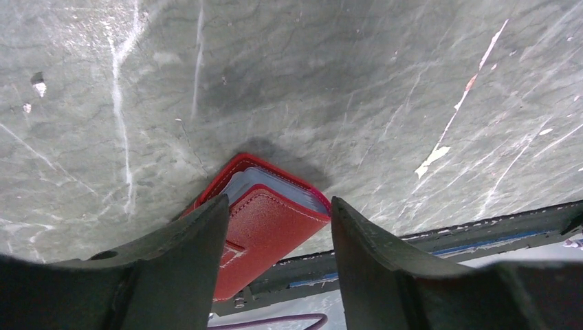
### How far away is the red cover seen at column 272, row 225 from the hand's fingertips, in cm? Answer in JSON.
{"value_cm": 1.8}

